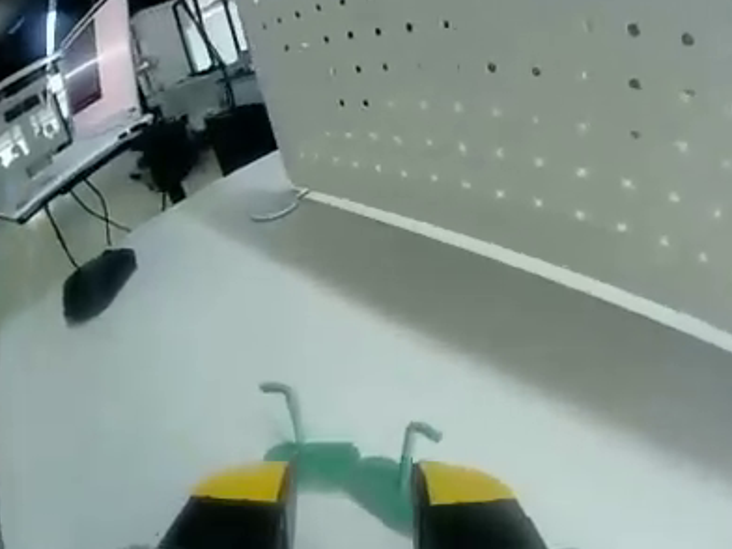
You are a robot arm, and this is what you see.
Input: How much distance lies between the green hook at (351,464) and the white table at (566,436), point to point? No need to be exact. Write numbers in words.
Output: ten centimetres
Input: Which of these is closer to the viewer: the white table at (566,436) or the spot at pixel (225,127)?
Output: the white table at (566,436)
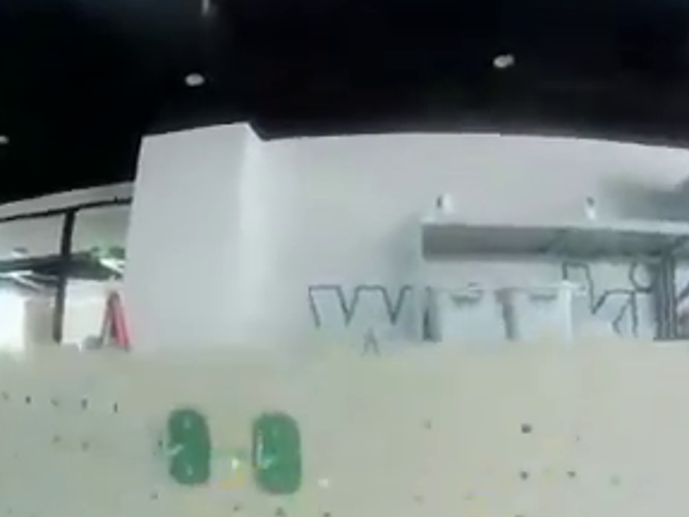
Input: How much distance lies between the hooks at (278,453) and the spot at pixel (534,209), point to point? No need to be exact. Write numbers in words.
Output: two hundred seventy-nine centimetres
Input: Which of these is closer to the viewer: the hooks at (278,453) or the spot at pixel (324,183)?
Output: the hooks at (278,453)
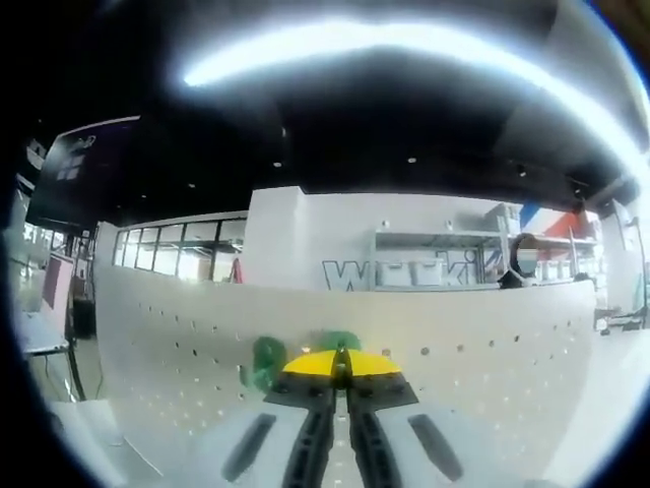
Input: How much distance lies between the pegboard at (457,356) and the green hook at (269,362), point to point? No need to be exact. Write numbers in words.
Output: thirteen centimetres
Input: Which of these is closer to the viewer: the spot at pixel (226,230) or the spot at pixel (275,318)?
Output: the spot at pixel (275,318)
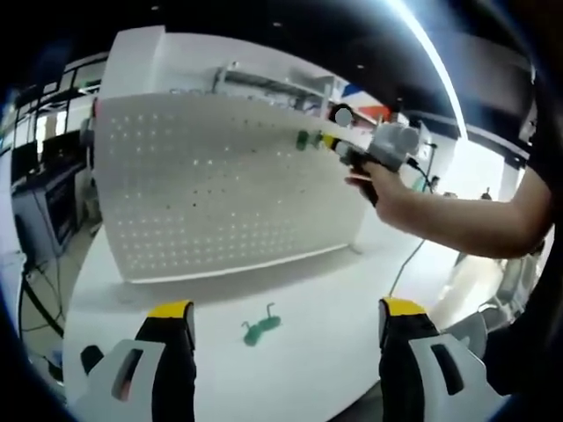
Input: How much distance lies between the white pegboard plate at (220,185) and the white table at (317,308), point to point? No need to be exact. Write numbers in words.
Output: thirty-two centimetres
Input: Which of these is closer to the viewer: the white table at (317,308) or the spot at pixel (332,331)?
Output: the spot at pixel (332,331)
